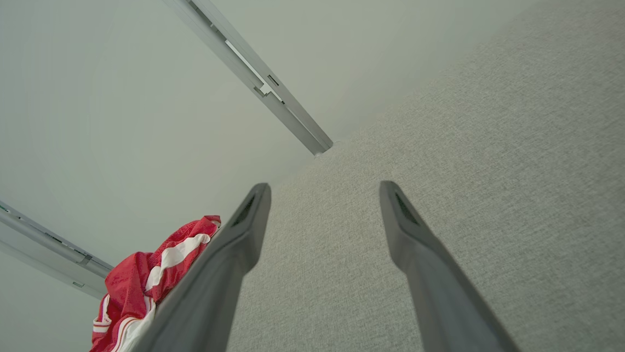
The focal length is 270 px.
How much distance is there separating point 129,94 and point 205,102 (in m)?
0.209

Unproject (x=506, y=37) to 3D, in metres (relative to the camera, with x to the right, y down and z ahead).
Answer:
(0.262, -0.186, 0.348)

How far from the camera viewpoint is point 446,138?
0.281 metres

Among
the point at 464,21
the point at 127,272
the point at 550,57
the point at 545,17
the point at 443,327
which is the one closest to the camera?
the point at 443,327

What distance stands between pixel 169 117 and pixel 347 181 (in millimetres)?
646

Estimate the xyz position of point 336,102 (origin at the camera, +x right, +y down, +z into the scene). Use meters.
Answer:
(0.066, -0.202, 0.740)

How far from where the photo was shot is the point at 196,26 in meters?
0.640

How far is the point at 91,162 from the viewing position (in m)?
0.853

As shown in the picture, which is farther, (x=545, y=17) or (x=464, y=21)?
(x=464, y=21)

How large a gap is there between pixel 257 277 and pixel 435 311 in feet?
1.005

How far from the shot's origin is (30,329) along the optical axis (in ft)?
2.855

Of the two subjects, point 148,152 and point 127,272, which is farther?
point 148,152

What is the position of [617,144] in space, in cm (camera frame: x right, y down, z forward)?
(20.4, -2.1, 16.9)

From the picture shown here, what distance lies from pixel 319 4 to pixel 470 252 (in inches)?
24.58

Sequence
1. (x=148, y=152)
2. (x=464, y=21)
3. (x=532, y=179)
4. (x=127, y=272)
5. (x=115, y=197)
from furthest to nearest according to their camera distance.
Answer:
(x=115, y=197) → (x=148, y=152) → (x=464, y=21) → (x=127, y=272) → (x=532, y=179)

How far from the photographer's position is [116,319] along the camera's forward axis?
47.7 centimetres

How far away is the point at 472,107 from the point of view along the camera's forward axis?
288 millimetres

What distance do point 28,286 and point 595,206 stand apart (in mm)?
1405

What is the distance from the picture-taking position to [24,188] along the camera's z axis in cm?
90.6

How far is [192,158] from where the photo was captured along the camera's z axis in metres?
0.845

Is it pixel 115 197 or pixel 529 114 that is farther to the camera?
pixel 115 197

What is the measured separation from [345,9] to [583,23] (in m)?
0.467

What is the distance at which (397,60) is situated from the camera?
676mm
